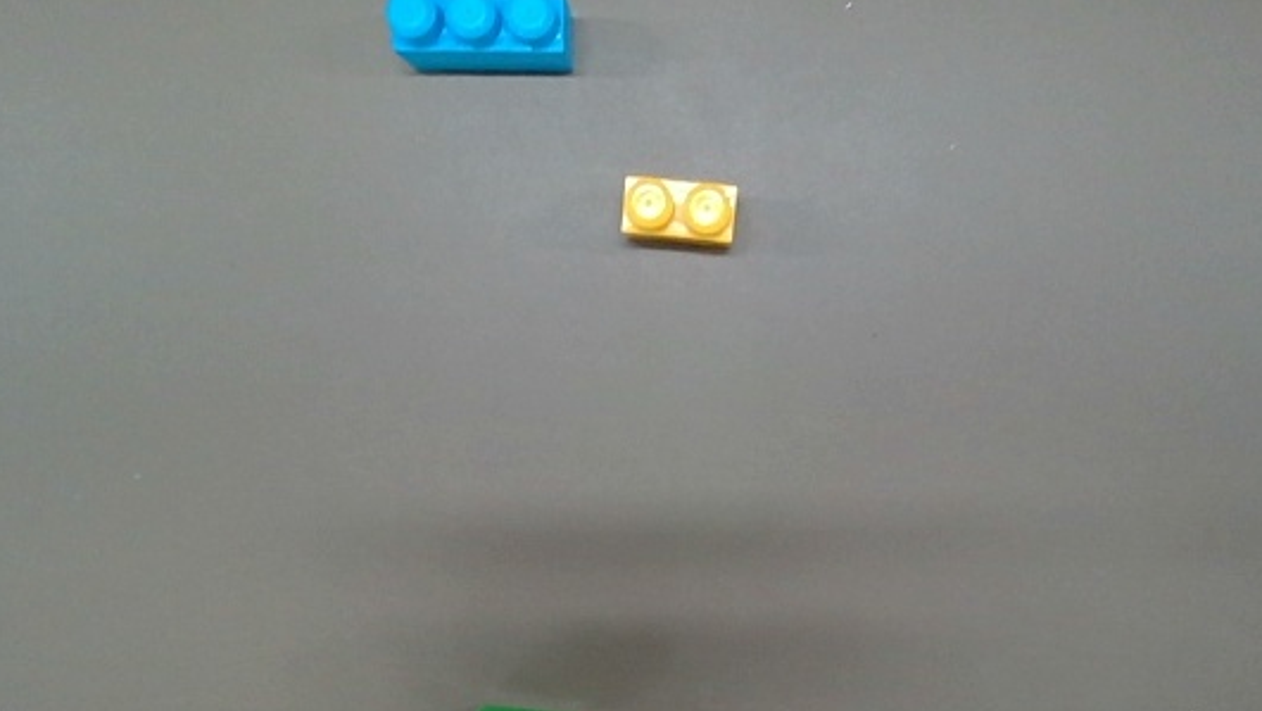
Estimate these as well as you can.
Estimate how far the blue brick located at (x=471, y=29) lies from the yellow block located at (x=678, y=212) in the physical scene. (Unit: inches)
5.7in

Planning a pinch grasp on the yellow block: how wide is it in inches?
1.3in

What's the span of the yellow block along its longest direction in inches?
2.4in

